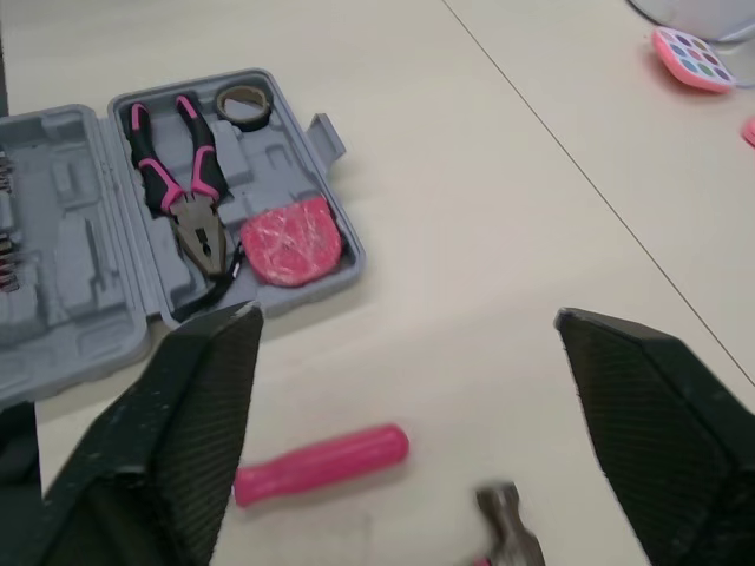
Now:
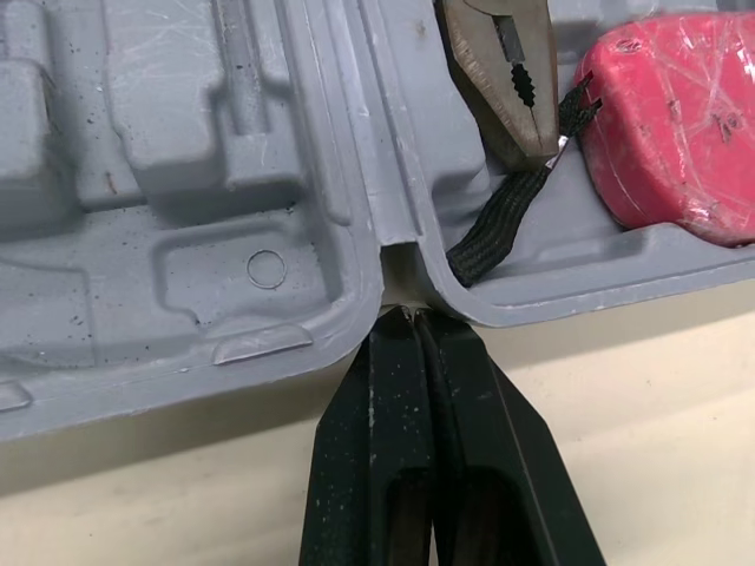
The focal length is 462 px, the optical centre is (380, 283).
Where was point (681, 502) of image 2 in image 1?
[451, 354]
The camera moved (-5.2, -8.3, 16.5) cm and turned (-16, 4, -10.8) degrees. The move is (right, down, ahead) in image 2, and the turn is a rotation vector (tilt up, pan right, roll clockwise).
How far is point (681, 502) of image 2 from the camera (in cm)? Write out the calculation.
Match in image 1: (451, 354)
Lens distortion: small
Corrected for the turn = (451, 354) rotated by (16, -4, 10.8) degrees = (416, 234)
Shift in y = 234 − 502 = -268 px
Pixels from centre = 234 − 283 = -49 px
Depth = (focal length × move down − pixels from centre × move ahead) / shift = (462 × (-8.3) − (-49) × 16.5) / (-268) = (-3834.6 − (-808.5)) / (-268) = -3026.1 / (-268) = 11.3 cm
